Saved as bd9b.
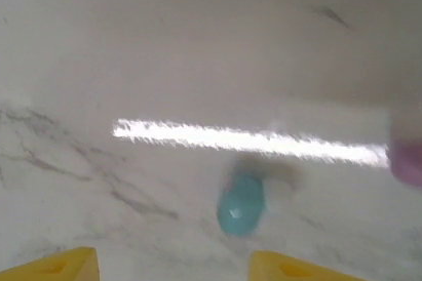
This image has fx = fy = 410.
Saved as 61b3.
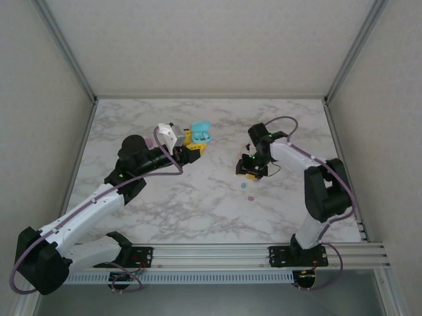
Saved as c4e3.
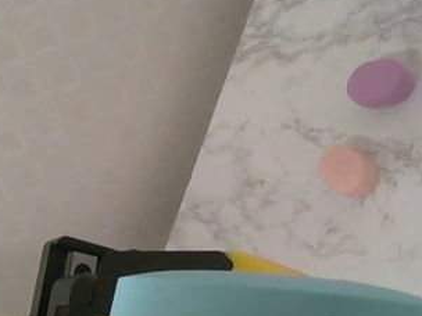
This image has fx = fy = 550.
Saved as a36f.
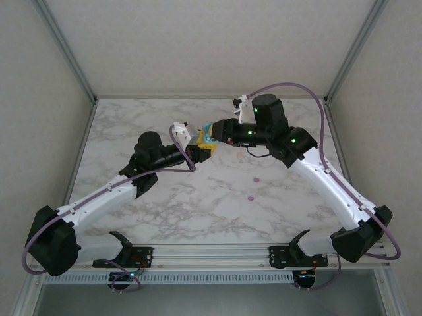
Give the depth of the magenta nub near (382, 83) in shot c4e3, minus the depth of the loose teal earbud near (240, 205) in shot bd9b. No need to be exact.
36 cm
